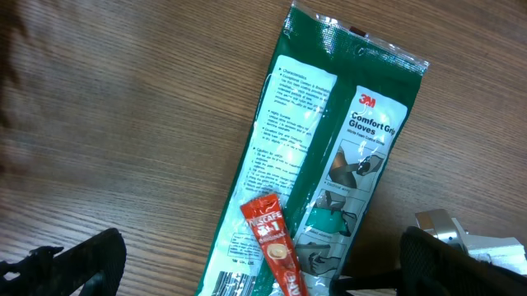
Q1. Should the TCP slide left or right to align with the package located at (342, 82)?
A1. right

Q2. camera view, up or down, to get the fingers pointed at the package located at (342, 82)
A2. up

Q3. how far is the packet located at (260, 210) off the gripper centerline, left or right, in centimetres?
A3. 0.2 to the left

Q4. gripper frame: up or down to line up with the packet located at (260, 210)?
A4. down

